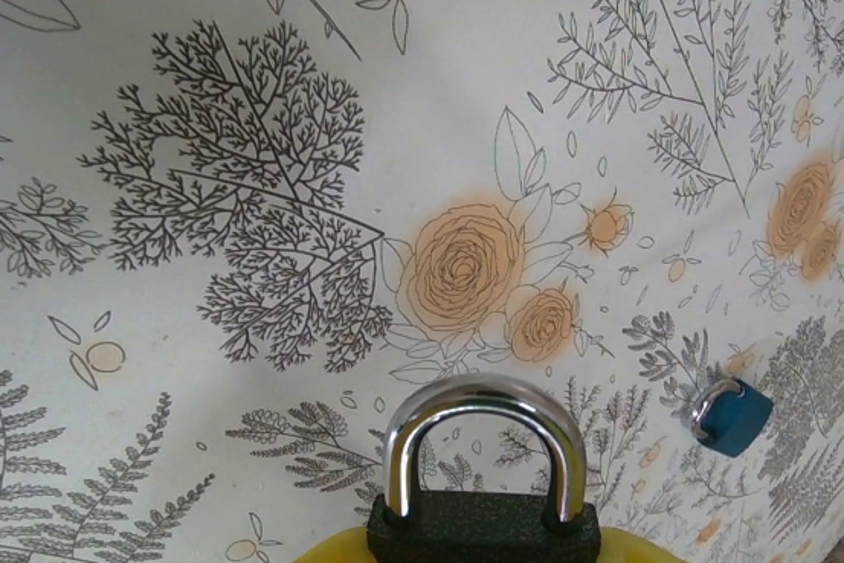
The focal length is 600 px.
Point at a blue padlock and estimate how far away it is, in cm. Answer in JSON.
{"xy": [728, 415], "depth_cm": 29.0}
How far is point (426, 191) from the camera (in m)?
0.152
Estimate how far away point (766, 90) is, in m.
0.209
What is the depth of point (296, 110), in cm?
12.5
